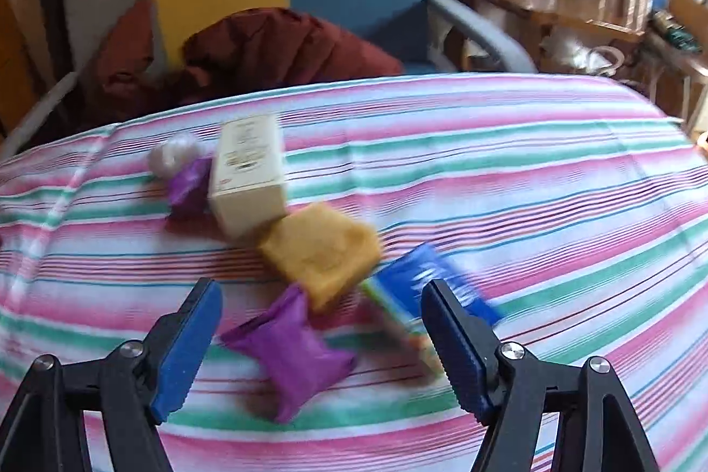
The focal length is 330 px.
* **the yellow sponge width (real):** 0.055 meters
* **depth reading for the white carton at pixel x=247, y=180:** 0.223 meters
